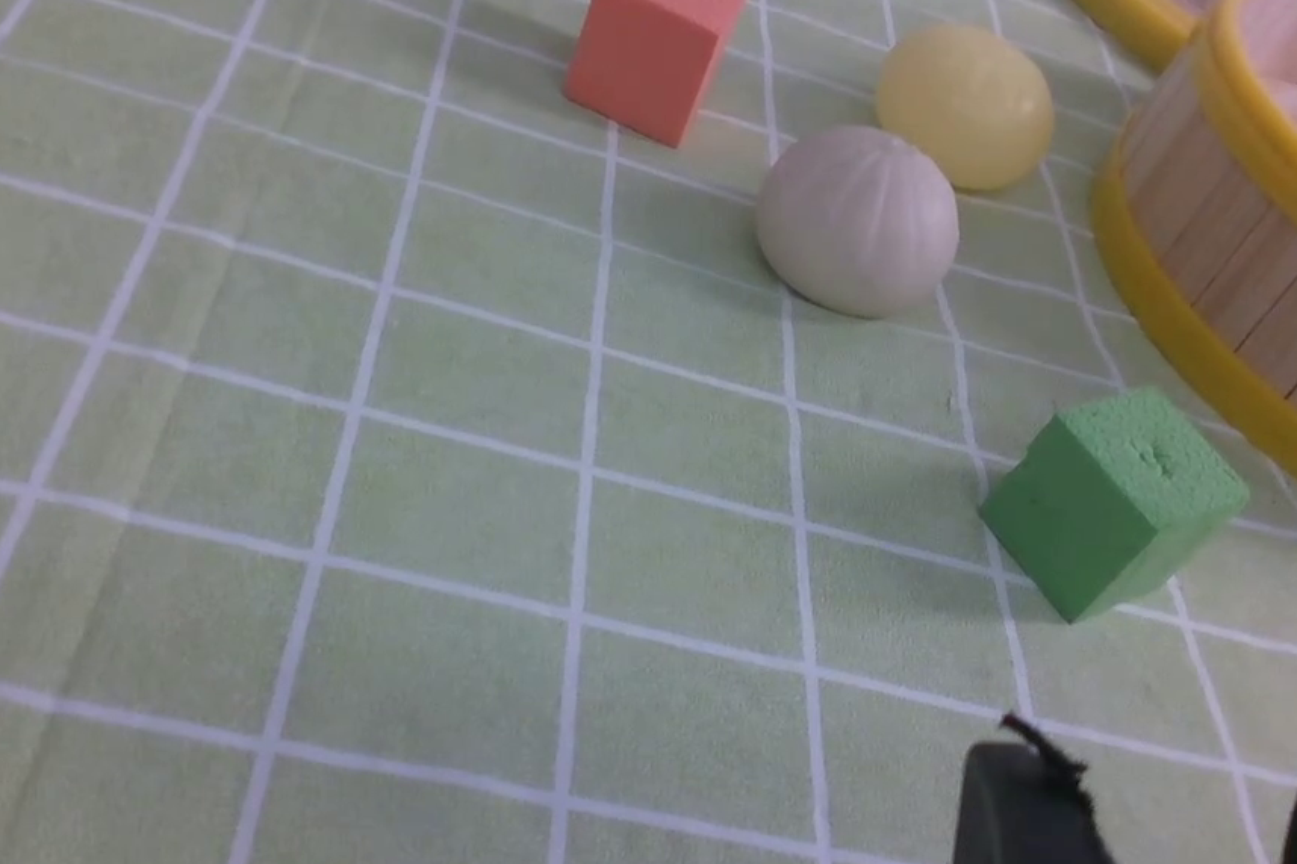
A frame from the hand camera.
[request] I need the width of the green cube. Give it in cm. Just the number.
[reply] 4.8
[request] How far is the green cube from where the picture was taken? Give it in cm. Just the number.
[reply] 28.0
